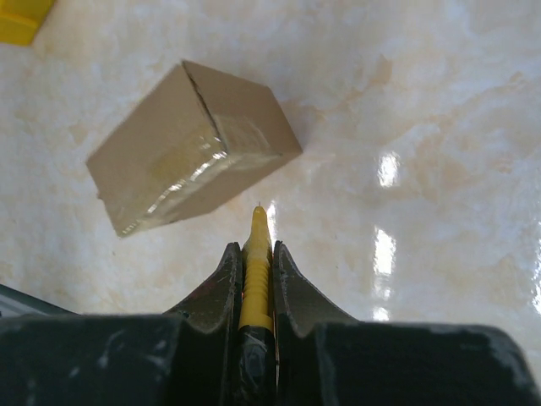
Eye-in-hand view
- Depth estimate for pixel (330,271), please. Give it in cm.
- About 27 centimeters.
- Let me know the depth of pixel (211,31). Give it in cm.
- It's about 29 centimeters away.
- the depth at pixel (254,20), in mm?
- About 267 millimeters.
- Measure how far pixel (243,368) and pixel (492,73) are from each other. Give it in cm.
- Best guess: 22 centimeters.
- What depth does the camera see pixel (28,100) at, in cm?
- Roughly 44 centimeters.
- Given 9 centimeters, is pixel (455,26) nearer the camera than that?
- no
